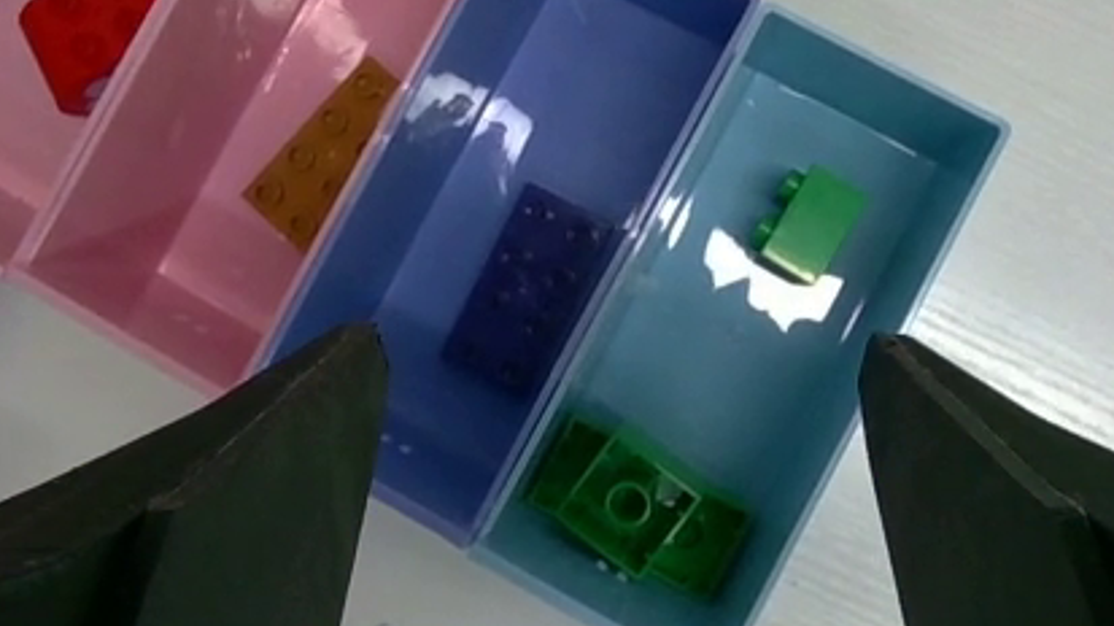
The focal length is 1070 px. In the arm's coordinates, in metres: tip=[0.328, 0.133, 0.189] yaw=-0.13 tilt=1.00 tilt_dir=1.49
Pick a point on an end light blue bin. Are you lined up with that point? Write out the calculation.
End light blue bin: pixel (732, 360)
Spot straight below the gripper: (669, 353)
Error right in the image ≈ 0.020 m
Error up in the image ≈ -0.002 m
Image right, in the arm's axes = (cos(yaw), sin(yaw)) = (cos(-0.13), sin(-0.13)) = (0.992, -0.130)
Image up, in the arm's axes = (-sin(yaw), cos(yaw)) = (0.130, 0.992)
Move = error right × image right + error up × image up = 0.020 × (0.992, -0.130) + (-0.002) × (0.130, 0.992) = (0.020, -0.005) m
Goal = tip + move = (0.328, 0.133) + (0.020, -0.005) = (0.348, 0.128) m
Distance to move = √(0.020² + (-0.005)²) = 0.021 m
Lined up (within 0.02 m)? 0.021 ≥ 0.02, so no
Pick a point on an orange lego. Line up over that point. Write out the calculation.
Orange lego: pixel (295, 192)
Spot straight below the gripper: (669, 353)
Error right in the image ≈ -0.122 m
Error up in the image ≈ 0.054 m
Image right, in the arm's axes = (cos(yaw), sin(yaw)) = (cos(-0.13), sin(-0.13)) = (0.992, -0.130)
Image up, in the arm's axes = (-sin(yaw), cos(yaw)) = (0.130, 0.992)
Move = error right × image right + error up × image up = -0.122 × (0.992, -0.130) + 0.054 × (0.130, 0.992) = (-0.114, 0.069) m
Goal = tip + move = (0.328, 0.133) + (-0.114, 0.069) = (0.214, 0.202) m
Distance to move = √((-0.114)² + 0.069²) = 0.133 m
Lined up already (within 0.02 m)? 0.133 ≥ 0.02, so no
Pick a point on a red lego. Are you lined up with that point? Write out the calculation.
Red lego: pixel (84, 22)
Spot straight below the gripper: (669, 353)
Error right in the image ≈ -0.180 m
Error up in the image ≈ 0.105 m
Image right, in the arm's axes = (cos(yaw), sin(yaw)) = (cos(-0.13), sin(-0.13)) = (0.992, -0.130)
Image up, in the arm's axes = (-sin(yaw), cos(yaw)) = (0.130, 0.992)
Move = error right × image right + error up × image up = -0.180 × (0.992, -0.130) + 0.105 × (0.130, 0.992) = (-0.165, 0.128) m
Goal = tip + move = (0.328, 0.133) + (-0.165, 0.128) = (0.163, 0.261) m
Distance to move = √((-0.165)² + 0.128²) = 0.209 m
Lined up (within 0.02 m)? 0.209 ≥ 0.02, so no
